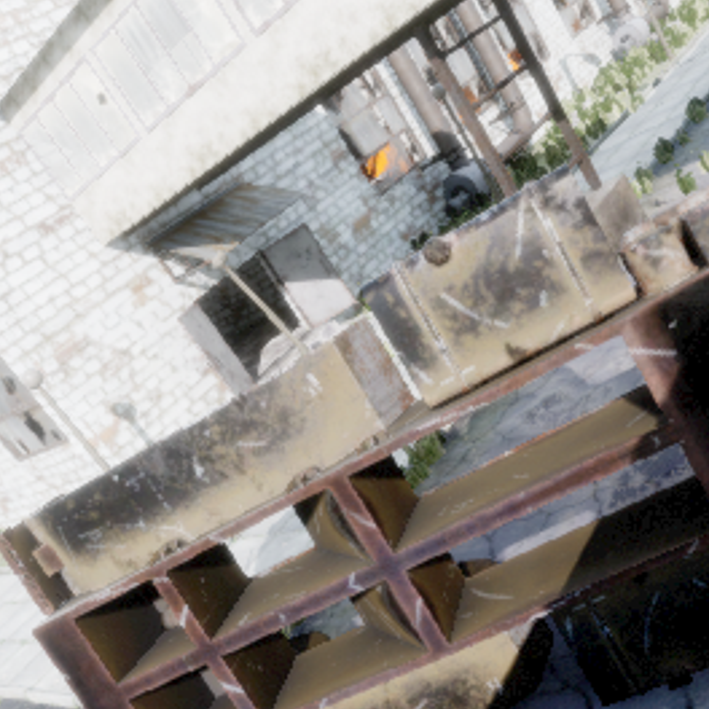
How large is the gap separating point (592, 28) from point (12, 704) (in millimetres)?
30674

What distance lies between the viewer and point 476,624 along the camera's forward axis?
5358 mm

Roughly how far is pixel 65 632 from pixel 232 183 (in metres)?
15.3

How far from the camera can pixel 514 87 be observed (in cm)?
2644

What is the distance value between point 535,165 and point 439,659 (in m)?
20.4

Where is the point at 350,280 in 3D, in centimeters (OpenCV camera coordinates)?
(-6, -176, 2180)

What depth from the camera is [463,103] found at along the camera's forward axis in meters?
12.2

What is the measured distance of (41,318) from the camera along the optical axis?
16.3m

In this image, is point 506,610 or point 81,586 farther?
point 81,586

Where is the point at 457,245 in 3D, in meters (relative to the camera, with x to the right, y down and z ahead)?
(0.60, -0.60, 5.00)

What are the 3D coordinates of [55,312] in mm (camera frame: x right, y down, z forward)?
(-5590, -703, 16530)

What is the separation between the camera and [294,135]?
21733 mm

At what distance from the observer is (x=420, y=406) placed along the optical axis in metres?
5.73

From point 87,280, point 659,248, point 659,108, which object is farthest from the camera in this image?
point 659,108

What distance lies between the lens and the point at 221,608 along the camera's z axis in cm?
605

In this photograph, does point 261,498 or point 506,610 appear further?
point 261,498

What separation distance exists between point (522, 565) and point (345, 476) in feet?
5.09

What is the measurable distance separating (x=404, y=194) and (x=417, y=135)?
2.20 m

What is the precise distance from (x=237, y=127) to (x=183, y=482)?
9158mm

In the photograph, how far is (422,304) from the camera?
5.11 m

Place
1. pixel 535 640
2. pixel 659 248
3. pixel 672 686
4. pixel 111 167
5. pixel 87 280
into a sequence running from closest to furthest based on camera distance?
pixel 659 248
pixel 672 686
pixel 535 640
pixel 111 167
pixel 87 280

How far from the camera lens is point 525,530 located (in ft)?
25.9

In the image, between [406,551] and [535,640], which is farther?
[535,640]
